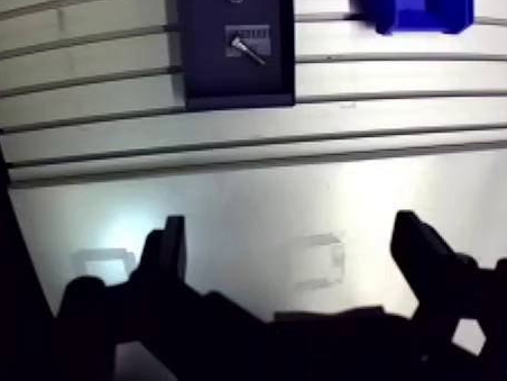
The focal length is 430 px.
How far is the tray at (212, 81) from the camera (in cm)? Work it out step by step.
Real size ≈ 12.5 cm
Opposite edges: (180, 35), (292, 30)
Size in pixels = √((292 - 180)² + (35 - 30)²) = 112 px
Depth = focal length × real size / size in pixels = 430 × 12.5 / 112 = 48.0 cm
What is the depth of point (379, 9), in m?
0.427
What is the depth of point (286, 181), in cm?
54.3
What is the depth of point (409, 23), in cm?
43.6
